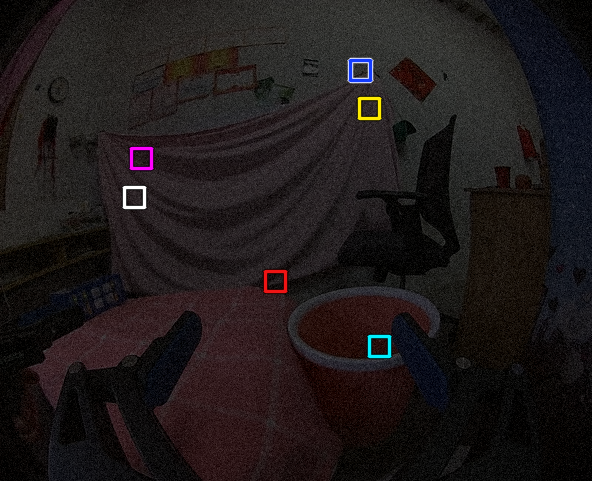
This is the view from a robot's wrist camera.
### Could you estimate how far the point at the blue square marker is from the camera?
It's roughly 112.0 cm from the lens.

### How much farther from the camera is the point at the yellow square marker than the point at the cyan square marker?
That's about 67.1 cm.

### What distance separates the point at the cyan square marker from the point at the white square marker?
Close to 138.1 cm.

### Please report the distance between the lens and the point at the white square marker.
I'd say 106.7 cm.

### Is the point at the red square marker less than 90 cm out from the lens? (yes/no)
No

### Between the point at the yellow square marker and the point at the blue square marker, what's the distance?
I'd say 33.4 cm.

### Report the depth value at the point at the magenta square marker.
It's roughly 105.9 cm from the lens.

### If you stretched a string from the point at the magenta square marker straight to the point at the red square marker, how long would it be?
Approximately 109.7 cm.

